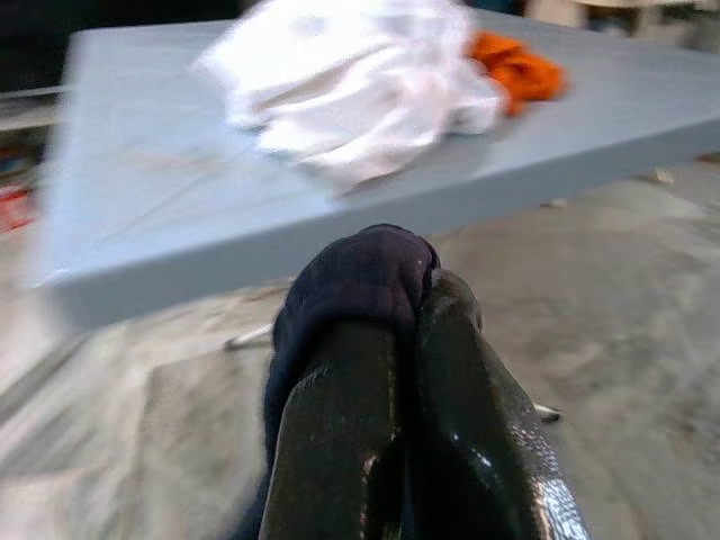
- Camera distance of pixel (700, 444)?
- 37.1in
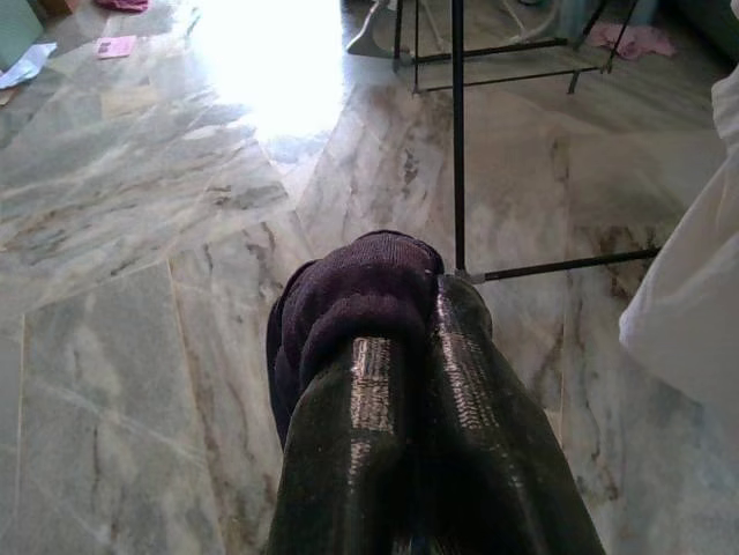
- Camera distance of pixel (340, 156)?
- 46.3in
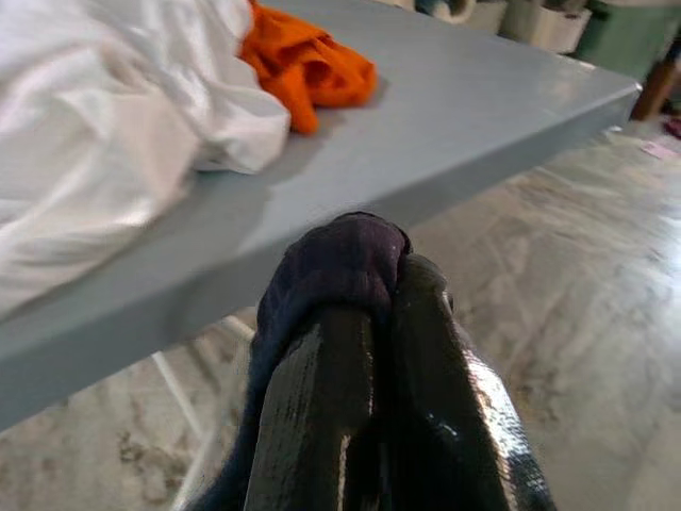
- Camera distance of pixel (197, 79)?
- 9.7in
